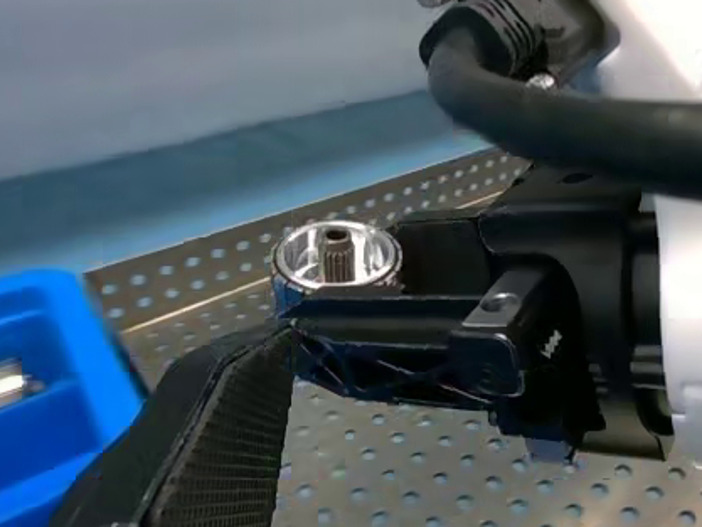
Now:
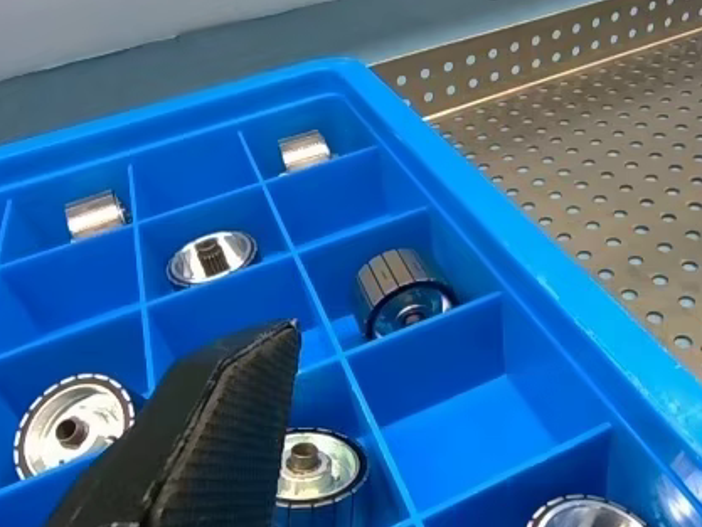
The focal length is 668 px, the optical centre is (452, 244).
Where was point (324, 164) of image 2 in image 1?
[8, 408]
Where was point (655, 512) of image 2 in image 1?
out of view
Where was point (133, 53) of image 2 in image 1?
out of view
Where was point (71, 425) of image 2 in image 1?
out of view
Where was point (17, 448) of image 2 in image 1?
out of view
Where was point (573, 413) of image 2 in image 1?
out of view
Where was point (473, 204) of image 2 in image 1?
hidden
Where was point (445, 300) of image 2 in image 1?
out of view
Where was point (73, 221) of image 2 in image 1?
out of view
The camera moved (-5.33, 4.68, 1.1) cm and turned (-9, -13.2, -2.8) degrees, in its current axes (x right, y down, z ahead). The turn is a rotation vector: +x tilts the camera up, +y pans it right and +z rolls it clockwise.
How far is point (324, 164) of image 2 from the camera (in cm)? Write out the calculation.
Same point in image 1: (8, 408)
Lens distortion: small
With the camera's turn undone = (8, 408) rotated by (9, 13.2, 2.8) degrees = (206, 272)
Disparity in x = 206 - 324 = -118 px
Pixels from centre = 206 - 452 = -246 px
Depth = (focal length * move right - pixels from centre * move ahead) / disparity = (668 * (-5.33) - (-246) * 1.1) / (-118) = (-3560.44 - (-270.6)) / (-118) = -3289.84 / (-118) = 27.9 cm
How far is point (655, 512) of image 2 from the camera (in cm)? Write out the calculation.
Same point in image 1: out of view, so can't triangulate
Estimated depth ~ 15.2 cm
